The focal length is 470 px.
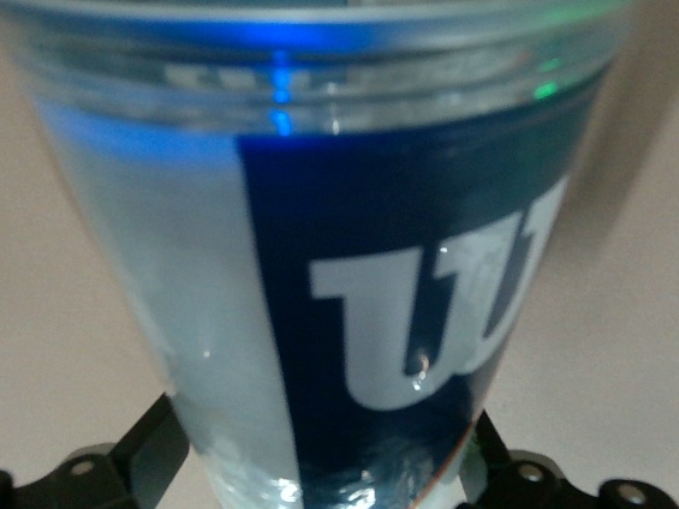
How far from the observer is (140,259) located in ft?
0.356

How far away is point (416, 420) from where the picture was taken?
0.342ft

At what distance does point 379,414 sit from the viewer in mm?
99

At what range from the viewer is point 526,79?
10.5 centimetres

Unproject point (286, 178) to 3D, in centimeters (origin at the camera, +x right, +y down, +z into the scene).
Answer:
(-1.1, -1.5, 9.4)

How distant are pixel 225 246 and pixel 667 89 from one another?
0.348ft

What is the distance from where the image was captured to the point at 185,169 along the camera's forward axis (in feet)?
0.318

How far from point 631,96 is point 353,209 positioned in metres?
0.072

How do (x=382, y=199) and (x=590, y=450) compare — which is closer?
(x=382, y=199)

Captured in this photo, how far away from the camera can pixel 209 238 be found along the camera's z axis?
0.319ft

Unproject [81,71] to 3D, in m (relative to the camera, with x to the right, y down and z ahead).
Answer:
(-0.056, -0.040, 0.101)

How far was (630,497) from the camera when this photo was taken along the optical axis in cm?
9.4

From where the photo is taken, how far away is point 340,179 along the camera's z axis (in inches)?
3.74

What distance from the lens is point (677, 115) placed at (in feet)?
0.355

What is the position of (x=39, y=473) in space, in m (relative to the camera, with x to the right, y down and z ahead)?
(-0.161, 0.118, 0.254)

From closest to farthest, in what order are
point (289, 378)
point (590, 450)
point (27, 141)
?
point (289, 378) → point (27, 141) → point (590, 450)

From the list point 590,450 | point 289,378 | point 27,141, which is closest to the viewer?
point 289,378

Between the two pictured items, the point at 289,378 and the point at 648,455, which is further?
the point at 648,455

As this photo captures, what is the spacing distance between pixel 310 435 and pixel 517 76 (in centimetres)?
9.1

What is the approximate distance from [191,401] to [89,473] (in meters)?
0.026

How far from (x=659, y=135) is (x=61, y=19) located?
0.454 ft

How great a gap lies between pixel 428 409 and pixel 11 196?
0.126 metres

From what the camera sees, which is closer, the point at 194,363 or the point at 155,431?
the point at 194,363
